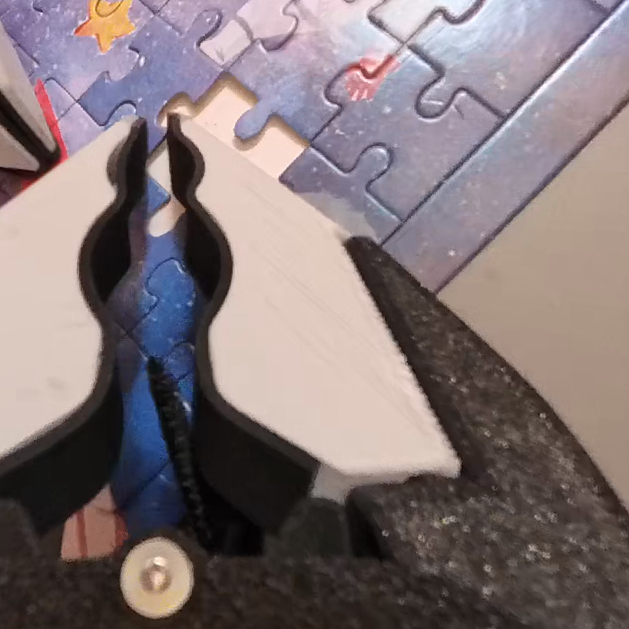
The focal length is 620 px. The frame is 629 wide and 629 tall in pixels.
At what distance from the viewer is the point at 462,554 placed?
6.8 centimetres

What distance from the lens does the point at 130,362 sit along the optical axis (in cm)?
14.7

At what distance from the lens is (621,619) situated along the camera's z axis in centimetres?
6.7

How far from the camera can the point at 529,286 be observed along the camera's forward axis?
0.143m

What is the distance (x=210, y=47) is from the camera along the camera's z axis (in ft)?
0.478

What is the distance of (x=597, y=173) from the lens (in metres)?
0.142

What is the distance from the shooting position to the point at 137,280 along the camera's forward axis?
0.147 m

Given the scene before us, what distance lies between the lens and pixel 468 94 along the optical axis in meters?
0.143

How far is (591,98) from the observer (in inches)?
5.60
